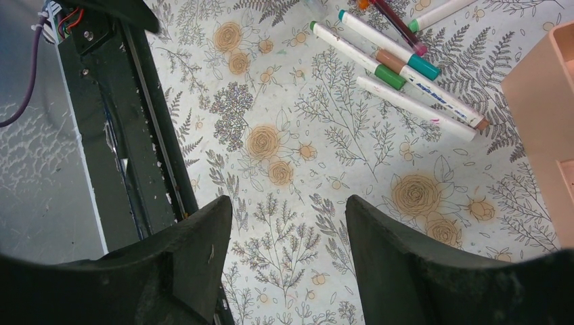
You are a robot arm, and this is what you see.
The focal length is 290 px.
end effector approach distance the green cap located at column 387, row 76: 17 cm
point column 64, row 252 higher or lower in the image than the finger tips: Lower
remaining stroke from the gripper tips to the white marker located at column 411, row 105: 14 cm
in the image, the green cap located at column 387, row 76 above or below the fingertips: Above
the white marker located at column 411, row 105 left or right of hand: Right
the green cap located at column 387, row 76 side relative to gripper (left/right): Right
